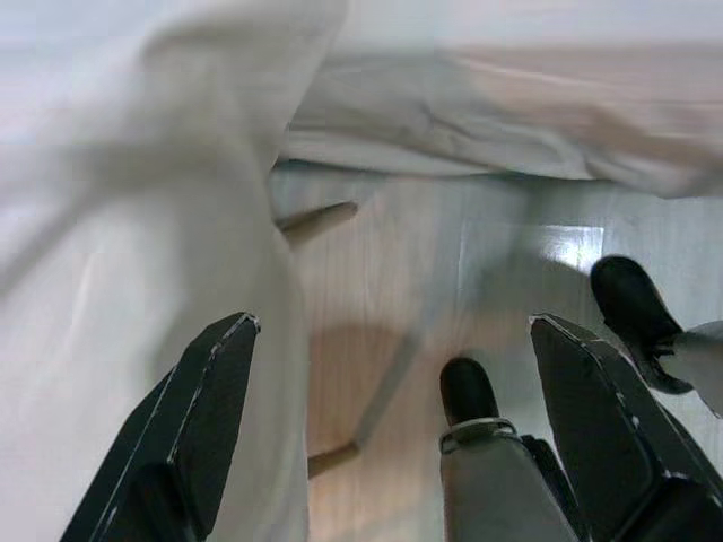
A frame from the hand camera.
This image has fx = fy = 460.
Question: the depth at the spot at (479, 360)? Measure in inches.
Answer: 24.0 inches

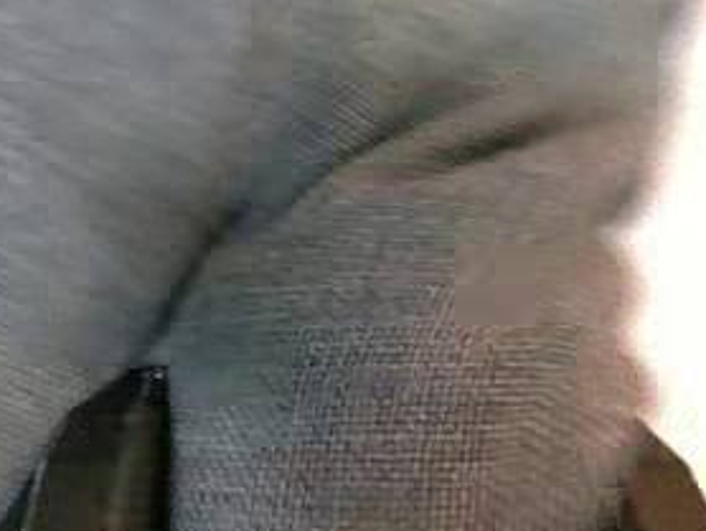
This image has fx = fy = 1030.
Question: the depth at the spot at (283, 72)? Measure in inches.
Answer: 3.6 inches

